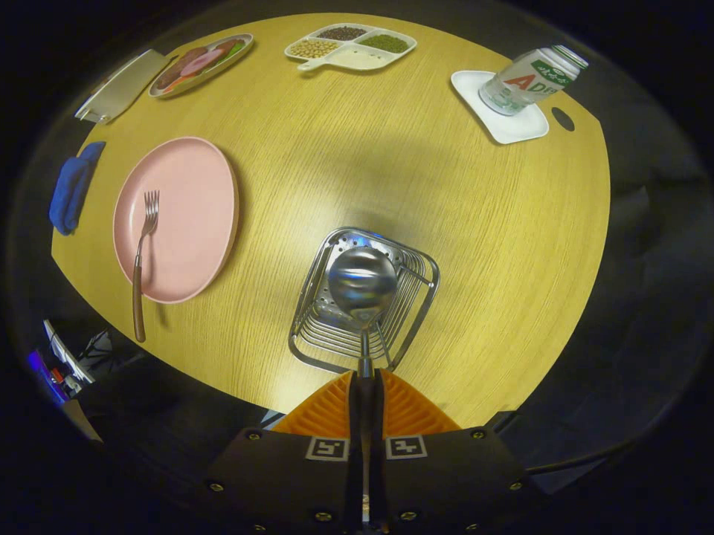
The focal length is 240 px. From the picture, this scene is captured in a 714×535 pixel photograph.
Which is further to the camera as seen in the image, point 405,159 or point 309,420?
point 405,159

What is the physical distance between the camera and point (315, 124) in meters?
0.22

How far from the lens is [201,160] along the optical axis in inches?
8.25

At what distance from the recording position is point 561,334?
254mm

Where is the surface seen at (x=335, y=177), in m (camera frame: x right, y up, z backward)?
(-0.022, 0.103, -0.227)

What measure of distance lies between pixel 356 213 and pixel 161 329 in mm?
312

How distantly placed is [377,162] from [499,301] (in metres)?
0.22

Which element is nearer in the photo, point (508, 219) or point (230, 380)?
point (508, 219)

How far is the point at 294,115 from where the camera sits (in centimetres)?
21.5

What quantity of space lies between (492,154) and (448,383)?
0.33m

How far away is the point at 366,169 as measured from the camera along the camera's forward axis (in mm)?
226

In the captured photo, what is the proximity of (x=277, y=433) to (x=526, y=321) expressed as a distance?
1.011 feet

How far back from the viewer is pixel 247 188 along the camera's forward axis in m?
0.23

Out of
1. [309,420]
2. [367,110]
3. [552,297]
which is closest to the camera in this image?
[309,420]

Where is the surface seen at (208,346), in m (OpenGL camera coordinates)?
(-0.188, -0.111, -0.250)

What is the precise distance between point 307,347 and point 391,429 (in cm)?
19.1

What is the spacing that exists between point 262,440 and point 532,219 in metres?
0.33

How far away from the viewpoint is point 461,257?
23.8cm

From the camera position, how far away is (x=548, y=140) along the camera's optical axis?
0.21 m

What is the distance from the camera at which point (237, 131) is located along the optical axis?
215 mm

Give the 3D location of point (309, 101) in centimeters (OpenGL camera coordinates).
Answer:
(-5.7, 21.8, -21.2)

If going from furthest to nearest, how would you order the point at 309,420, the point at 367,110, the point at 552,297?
the point at 552,297 > the point at 367,110 > the point at 309,420

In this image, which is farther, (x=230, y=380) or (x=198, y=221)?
(x=230, y=380)
